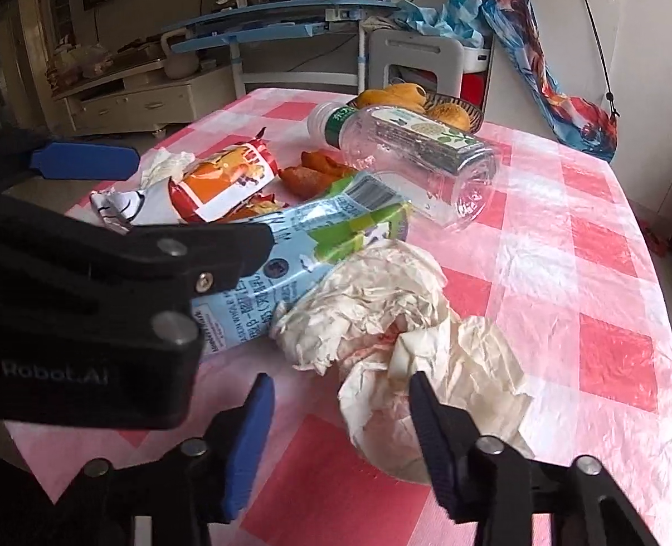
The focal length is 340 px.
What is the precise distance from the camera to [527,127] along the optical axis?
0.975 meters

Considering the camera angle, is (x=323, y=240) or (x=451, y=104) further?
(x=451, y=104)

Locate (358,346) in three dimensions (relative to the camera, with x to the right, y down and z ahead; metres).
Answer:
(0.009, 0.028, 0.131)

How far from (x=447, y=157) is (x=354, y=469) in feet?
0.543

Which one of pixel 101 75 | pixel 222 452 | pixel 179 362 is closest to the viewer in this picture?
pixel 179 362

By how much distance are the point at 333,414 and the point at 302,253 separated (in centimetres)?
6.9

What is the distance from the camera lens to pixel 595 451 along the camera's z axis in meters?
0.106

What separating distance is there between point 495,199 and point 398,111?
0.102m

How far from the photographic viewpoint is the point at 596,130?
807 mm

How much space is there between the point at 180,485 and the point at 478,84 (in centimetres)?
125.6

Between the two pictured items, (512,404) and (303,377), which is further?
(303,377)

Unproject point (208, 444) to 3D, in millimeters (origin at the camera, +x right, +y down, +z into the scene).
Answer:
(-32, 42, 73)

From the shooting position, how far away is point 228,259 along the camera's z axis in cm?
8.6

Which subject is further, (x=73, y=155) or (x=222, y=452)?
(x=73, y=155)

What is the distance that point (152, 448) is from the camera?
12.0cm

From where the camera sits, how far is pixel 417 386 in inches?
4.04

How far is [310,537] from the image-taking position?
3.79 inches

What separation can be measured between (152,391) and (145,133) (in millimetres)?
2082

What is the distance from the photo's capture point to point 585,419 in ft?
0.388

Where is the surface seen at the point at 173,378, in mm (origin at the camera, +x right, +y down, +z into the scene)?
(-25, 16, 46)

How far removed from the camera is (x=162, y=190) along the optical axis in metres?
0.197

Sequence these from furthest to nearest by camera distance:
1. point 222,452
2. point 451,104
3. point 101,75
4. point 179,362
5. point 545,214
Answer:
point 101,75 → point 451,104 → point 545,214 → point 222,452 → point 179,362

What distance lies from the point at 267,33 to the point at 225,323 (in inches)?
40.28
